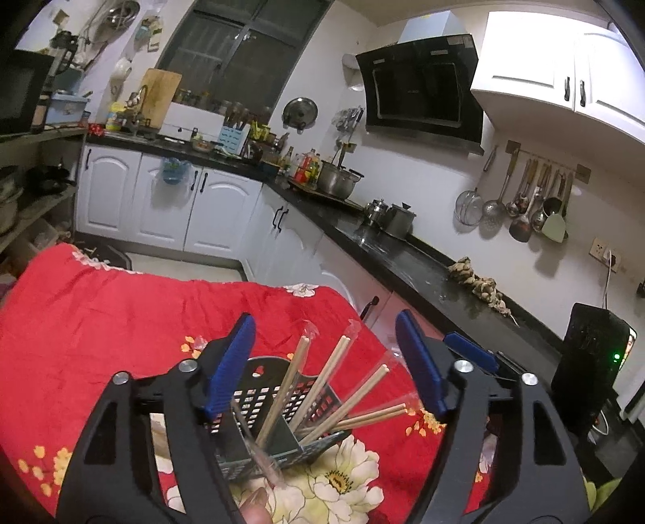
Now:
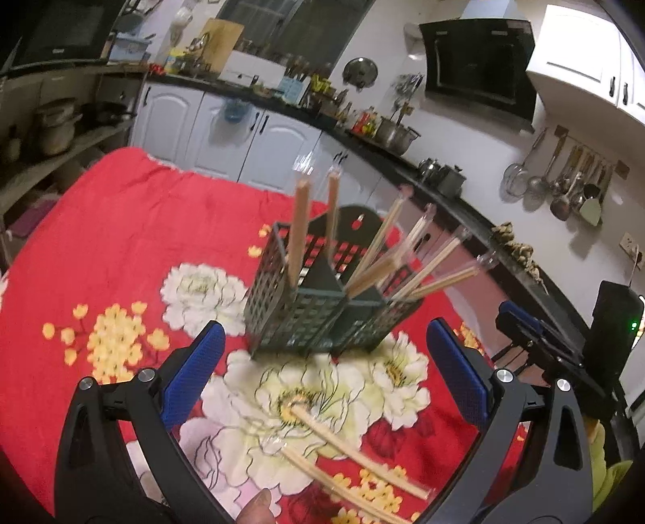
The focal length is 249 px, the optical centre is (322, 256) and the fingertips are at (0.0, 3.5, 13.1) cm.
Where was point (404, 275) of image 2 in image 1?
[330, 400]
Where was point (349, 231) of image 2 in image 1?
[253, 378]
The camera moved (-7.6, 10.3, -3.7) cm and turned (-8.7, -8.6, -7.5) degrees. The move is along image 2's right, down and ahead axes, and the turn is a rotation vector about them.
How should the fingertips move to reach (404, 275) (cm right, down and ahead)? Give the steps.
Match in image 1: (330, 400)
Lens distortion: too large to triangulate
Depth ≈ 30.4 cm
Right of the camera ≈ 10.4 cm
Down from the camera ≈ 2.4 cm
Offset = (right, down, depth) − fingertips = (10.4, 2.4, 30.4) − (0.0, 3.5, 13.1) = (10.4, -1.1, 17.3) cm
Would closing now pinch that exact spot? no
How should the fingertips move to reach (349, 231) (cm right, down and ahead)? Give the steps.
Match in image 1: (253, 378)
Lens distortion: too large to triangulate
Depth ≈ 26.8 cm
Right of the camera = (x − centre x) × depth ÷ focal length = (349 − 322) × 26.8 ÷ 249 = 2.9 cm
Down from the camera = (y − centre y) × depth ÷ focal length = (231 − 256) × 26.8 ÷ 249 = -2.7 cm
Offset = (right, down, depth) − fingertips = (2.9, -2.7, 26.8) − (0.0, 3.5, 13.1) = (2.9, -6.2, 13.7) cm
Would closing now pinch that exact spot? no
